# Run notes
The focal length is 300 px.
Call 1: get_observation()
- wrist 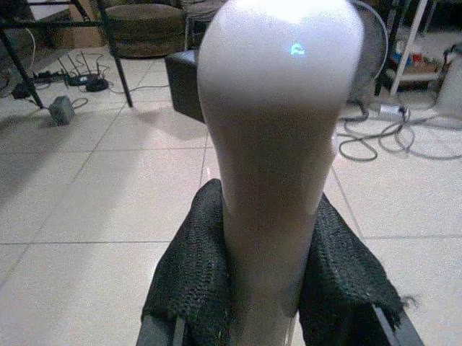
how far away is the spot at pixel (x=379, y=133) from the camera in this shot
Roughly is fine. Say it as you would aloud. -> one hundred twenty-seven centimetres
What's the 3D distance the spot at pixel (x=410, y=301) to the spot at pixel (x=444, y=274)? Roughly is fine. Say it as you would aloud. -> fourteen centimetres
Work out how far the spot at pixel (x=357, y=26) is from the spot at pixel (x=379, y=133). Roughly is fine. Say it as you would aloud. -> one hundred thirty-six centimetres
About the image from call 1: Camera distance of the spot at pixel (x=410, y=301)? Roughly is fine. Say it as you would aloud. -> seventy-three centimetres
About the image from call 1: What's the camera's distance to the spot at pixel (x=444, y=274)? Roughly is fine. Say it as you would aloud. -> seventy-seven centimetres
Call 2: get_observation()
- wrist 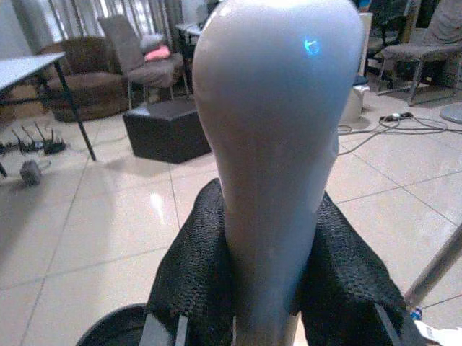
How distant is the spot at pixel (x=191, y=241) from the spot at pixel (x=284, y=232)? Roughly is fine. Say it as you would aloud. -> two centimetres
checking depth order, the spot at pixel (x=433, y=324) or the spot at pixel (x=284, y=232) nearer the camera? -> the spot at pixel (x=284, y=232)
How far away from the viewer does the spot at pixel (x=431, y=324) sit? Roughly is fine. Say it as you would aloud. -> eighty-four centimetres
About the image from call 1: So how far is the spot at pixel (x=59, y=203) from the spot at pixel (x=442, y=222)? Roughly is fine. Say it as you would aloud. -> one hundred twenty-six centimetres
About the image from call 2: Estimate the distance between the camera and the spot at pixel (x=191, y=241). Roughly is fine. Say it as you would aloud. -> six centimetres
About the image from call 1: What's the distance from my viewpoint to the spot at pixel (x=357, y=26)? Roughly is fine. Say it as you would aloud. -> six centimetres
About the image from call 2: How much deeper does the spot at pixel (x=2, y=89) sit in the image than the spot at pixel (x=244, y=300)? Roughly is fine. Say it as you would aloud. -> eighty-seven centimetres
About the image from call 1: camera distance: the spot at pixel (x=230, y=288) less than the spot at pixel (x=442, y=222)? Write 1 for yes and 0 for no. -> 1
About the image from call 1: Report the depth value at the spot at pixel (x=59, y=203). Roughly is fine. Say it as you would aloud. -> one hundred two centimetres
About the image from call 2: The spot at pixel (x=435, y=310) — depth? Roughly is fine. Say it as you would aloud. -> eighty-six centimetres
